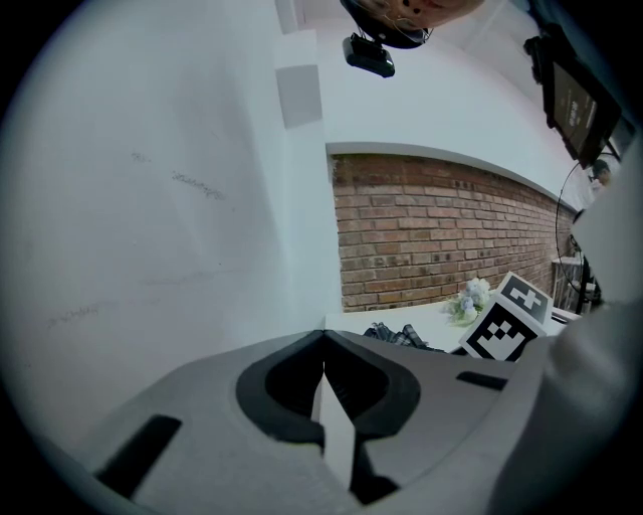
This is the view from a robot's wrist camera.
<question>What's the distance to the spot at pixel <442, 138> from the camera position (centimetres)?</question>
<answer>50.5 centimetres</answer>
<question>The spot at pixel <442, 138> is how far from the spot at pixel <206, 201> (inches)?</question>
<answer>37.4 inches</answer>
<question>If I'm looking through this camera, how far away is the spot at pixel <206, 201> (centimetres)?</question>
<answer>14.9 centimetres</answer>
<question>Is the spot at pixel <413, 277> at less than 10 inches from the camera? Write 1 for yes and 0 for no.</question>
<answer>0</answer>
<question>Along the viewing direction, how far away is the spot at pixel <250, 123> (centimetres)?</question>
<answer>23.5 centimetres</answer>
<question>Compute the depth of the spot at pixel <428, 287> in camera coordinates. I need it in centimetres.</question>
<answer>68.6 centimetres</answer>
